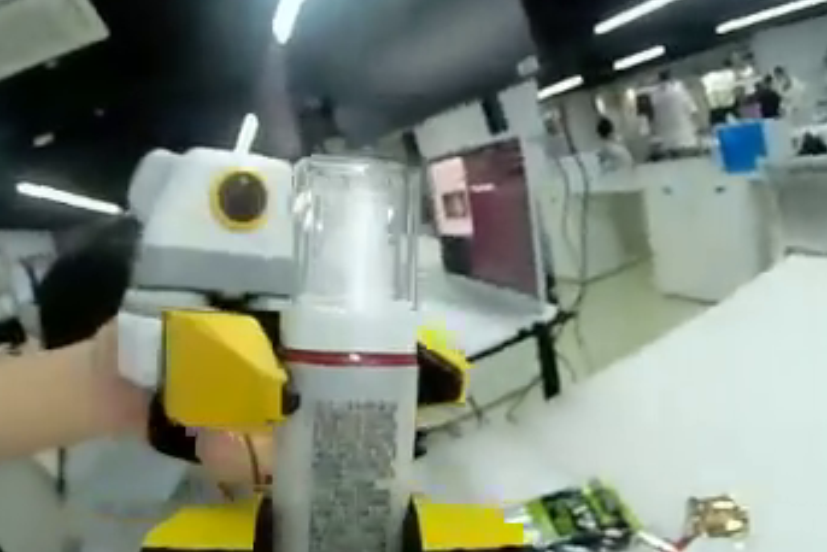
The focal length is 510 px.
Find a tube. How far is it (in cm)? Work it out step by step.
Location: (353, 321)
Endpoints: (290, 417), (412, 424)
Span in the image = sqrt((412 - 290)^2 + (424 - 417)^2) = 122 px
Actual span: about 2.4 cm
Distance = focal length * actual span / span in the image = 510 * 2.4 / 122 = 10.0 cm
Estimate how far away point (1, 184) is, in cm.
450.8
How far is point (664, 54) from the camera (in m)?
4.457
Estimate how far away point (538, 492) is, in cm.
48.7
